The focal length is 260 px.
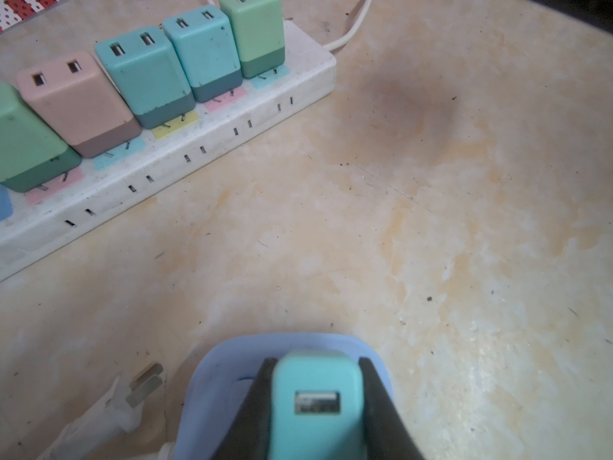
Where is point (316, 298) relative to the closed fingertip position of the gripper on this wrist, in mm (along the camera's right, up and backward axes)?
(3, 8, -72)

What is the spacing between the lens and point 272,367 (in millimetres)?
90

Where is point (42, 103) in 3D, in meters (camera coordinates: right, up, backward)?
(-0.143, 0.064, -0.145)

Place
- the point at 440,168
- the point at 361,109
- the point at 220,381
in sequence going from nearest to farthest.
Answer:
the point at 220,381
the point at 440,168
the point at 361,109

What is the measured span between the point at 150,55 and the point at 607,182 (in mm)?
347

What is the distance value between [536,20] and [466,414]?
0.418 m

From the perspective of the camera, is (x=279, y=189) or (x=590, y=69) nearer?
(x=279, y=189)

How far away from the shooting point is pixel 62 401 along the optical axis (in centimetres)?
14.8

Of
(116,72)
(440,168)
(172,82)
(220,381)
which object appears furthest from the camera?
(440,168)

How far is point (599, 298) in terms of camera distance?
16.3 cm

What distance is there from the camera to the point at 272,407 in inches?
2.83

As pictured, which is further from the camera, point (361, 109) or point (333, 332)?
point (361, 109)

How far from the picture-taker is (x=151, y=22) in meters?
0.312

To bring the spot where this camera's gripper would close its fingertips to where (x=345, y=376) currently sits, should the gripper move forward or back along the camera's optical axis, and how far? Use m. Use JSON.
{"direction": "back", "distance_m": 0.025}

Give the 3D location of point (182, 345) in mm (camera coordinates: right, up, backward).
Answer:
(-74, -65, -158)

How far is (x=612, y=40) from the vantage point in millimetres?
282

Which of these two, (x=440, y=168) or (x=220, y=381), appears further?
(x=440, y=168)

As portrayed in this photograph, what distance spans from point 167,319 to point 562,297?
25.5 centimetres

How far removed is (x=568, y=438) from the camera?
0.134m

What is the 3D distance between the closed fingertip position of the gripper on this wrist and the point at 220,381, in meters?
0.055

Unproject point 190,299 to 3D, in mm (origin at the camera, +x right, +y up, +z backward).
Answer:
(-74, -42, -170)

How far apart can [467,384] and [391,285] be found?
0.213 feet

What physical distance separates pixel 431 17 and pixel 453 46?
0.189 feet

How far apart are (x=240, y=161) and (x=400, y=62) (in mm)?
200

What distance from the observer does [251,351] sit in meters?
0.128

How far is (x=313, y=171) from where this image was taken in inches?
8.33

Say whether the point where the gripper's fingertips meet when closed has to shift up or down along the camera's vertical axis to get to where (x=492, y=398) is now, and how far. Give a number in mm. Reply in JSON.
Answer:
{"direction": "down", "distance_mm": 39}
